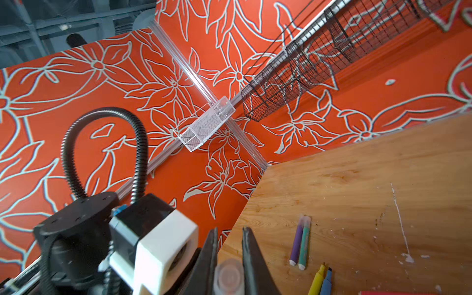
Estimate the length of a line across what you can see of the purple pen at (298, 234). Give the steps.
Real span ~ 12.8 cm
Edges: (292, 265), (303, 216)
Span in the image = sqrt((303 - 292)**2 + (265 - 216)**2) = 50 px
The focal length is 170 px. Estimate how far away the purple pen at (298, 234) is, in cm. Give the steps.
Depth = focal length * real span / span in the image = 170 * 12.8 / 50 = 43.5 cm
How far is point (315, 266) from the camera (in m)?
0.38
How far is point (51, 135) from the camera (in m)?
0.54
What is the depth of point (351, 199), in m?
0.44
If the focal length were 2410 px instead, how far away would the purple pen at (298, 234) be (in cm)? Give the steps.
Depth = focal length * real span / span in the image = 2410 * 12.8 / 50 = 617.0 cm
